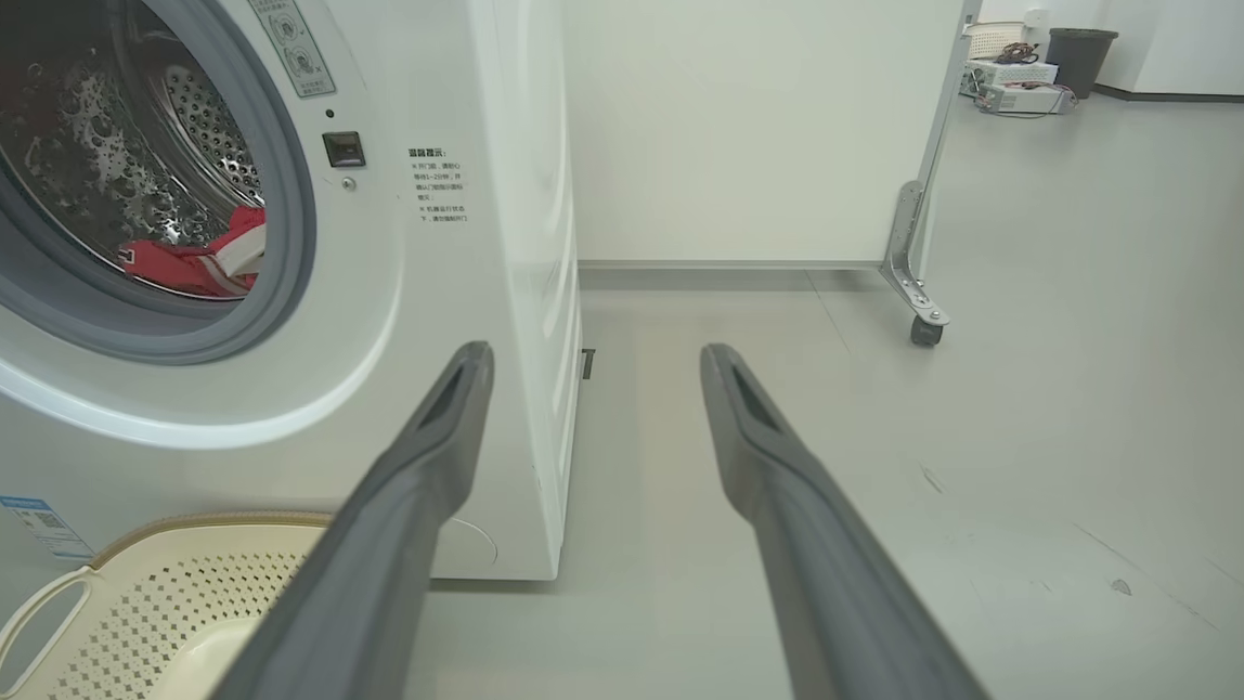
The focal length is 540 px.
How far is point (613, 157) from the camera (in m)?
0.87
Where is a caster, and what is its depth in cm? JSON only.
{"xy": [925, 335], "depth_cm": 83.1}
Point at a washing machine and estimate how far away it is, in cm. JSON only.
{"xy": [227, 189], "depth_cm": 63.7}
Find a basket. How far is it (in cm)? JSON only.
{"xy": [189, 579], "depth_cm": 47.6}
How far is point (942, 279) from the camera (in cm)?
102.1
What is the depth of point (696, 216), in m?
0.92
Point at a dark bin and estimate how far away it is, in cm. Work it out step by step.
Position in the image: (1079, 46)
Endpoints: (1050, 43), (1100, 66)
Size in the image = √((1100 - 1050)² + (66 - 43)²) = 55 px
Physical size ≈ 21.8 cm
Depth = focal length · physical size / size in the image = 540 · 21.8 / 55 = 214.0 cm
